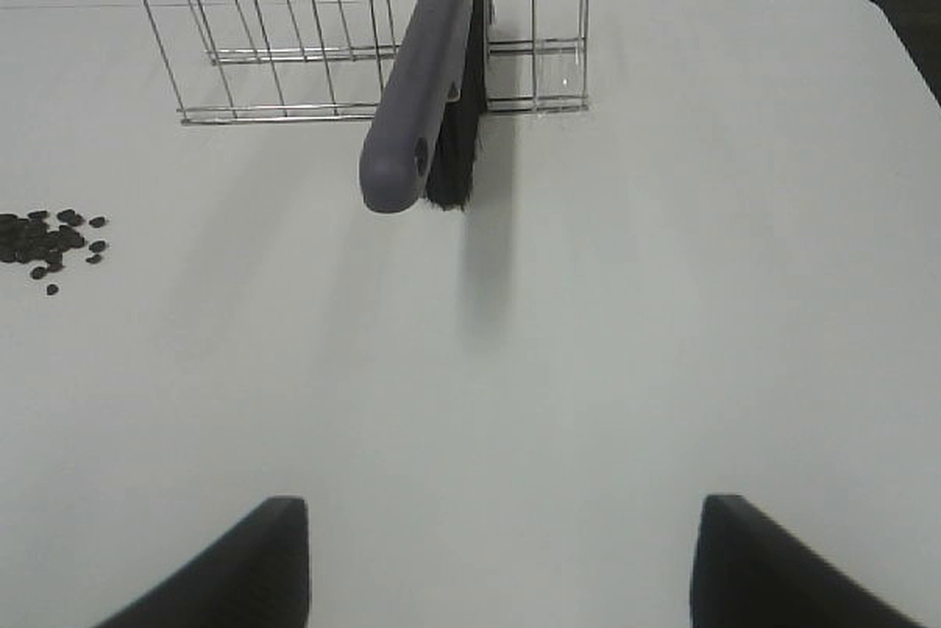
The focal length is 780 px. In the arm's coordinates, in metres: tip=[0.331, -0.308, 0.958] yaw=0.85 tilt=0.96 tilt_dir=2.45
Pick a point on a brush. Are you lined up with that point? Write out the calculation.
Brush: at (423, 110)
Where the gripper would land if lowered vertically: below the picture
Error right in the picture ≈ -0.035 m
Error up in the picture ≈ 0.252 m
Picture right, in the arm's axes = (cos(yaw), sin(yaw)) = (cos(0.85), sin(0.85)) = (0.660, 0.751)
Picture up, in the arm's axes = (-sin(yaw), cos(yaw)) = (-0.751, 0.660)
Move = error right · picture right + error up · picture up = -0.035 · (0.660, 0.751) + 0.252 · (-0.751, 0.660) = (-0.212, 0.140) m
Goal = tip + move = (0.331, -0.308) + (-0.212, 0.140) = (0.119, -0.168) m
Distance to move = √((-0.212)² + 0.140²) = 0.254 m
Lined up (within 0.02 m)? 0.254 ≥ 0.02, so no
